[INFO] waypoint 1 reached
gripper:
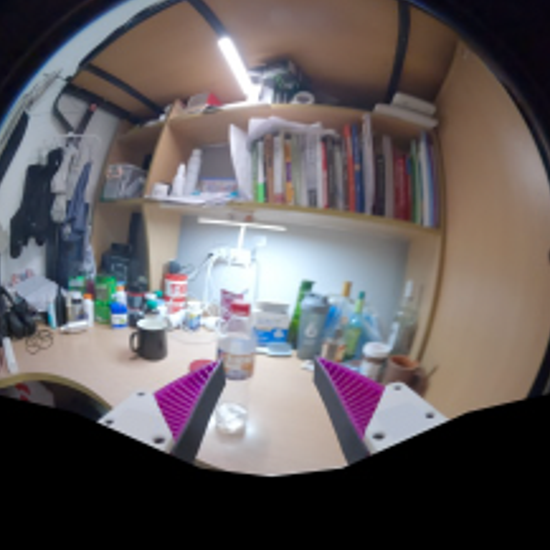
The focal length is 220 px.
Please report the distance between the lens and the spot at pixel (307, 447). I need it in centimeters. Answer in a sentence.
From the viewpoint of this photo, the spot at pixel (307, 447) is 31.3 cm away.
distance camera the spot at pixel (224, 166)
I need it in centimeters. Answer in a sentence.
The depth of the spot at pixel (224, 166) is 96.8 cm.
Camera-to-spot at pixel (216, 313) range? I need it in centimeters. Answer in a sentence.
The distance from the camera to the spot at pixel (216, 313) is 92.6 cm.
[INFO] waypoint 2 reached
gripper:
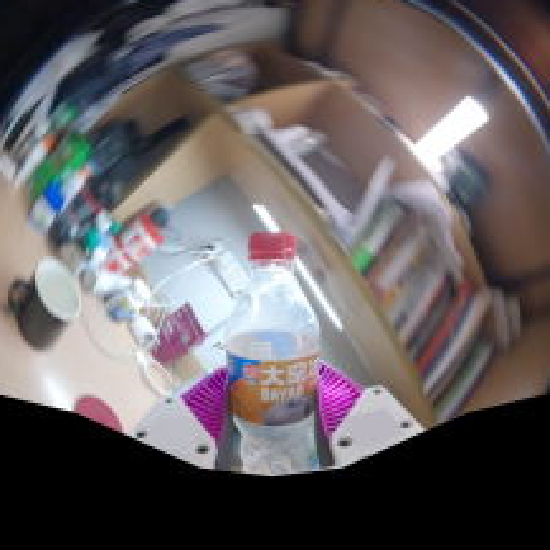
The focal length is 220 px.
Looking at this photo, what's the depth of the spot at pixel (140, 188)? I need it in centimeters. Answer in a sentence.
The spot at pixel (140, 188) sits 44.6 cm from the camera.
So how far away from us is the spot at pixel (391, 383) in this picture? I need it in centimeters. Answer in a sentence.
The scene depth at the spot at pixel (391, 383) is 49.0 cm.
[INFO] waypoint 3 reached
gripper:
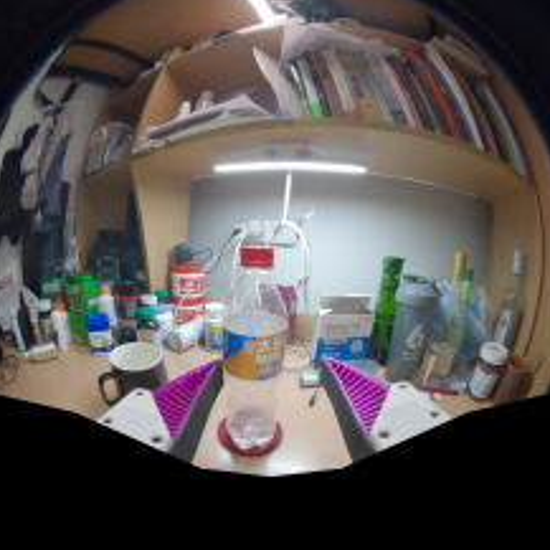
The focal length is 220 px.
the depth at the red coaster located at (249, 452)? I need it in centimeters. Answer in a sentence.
Seen from the camera, the red coaster located at (249, 452) lies at a depth of 20.9 cm.
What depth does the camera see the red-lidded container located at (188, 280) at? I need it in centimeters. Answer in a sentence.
Seen from the camera, the red-lidded container located at (188, 280) lies at a depth of 58.3 cm.
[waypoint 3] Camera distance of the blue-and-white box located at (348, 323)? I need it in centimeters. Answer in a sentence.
The camera's distance to the blue-and-white box located at (348, 323) comes out to 44.6 cm.
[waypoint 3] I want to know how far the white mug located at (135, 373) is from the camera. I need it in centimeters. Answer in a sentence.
The distance from the camera to the white mug located at (135, 373) is 22.1 cm.
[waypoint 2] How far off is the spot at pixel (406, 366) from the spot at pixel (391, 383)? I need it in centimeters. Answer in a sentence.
The Euclidean distance from the spot at pixel (391, 383) to the spot at pixel (406, 366) measures 18.8 cm.
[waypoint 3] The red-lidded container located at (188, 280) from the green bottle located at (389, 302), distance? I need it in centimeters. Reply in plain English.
Straight-line distance, the red-lidded container located at (188, 280) to the green bottle located at (389, 302): 51.6 cm.
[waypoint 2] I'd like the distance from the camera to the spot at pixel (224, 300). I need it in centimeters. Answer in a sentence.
Seen from the camera, the spot at pixel (224, 300) lies at a depth of 68.5 cm.
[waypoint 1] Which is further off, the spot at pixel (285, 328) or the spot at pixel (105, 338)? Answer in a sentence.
Of the spot at pixel (285, 328) and the spot at pixel (105, 338), the more remote from the camera is the spot at pixel (285, 328).
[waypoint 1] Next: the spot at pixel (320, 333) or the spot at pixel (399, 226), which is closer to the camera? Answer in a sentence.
The spot at pixel (320, 333) and the spot at pixel (399, 226) differ in depth, and the closer of them is the spot at pixel (399, 226).
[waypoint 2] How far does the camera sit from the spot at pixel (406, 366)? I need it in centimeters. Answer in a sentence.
From where the picture was taken, the spot at pixel (406, 366) is about 35.4 cm away.
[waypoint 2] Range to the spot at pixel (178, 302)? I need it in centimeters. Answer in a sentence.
The distance from the camera to the spot at pixel (178, 302) is 64.0 cm.
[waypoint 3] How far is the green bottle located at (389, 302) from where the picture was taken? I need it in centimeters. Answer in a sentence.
From the lens, the green bottle located at (389, 302) is about 45.1 cm away.
